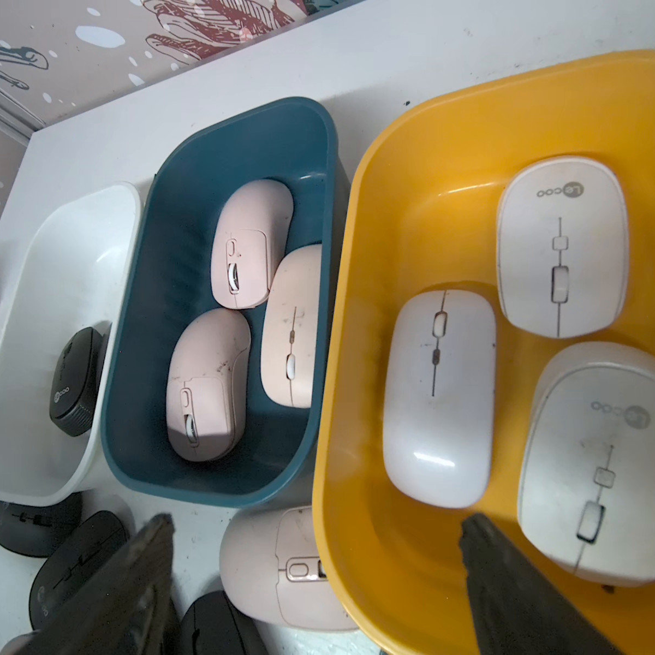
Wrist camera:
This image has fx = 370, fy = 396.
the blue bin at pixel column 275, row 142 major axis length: 9.6in.
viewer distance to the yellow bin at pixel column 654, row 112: 6.6in.
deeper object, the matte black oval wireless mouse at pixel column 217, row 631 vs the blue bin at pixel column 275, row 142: The blue bin.
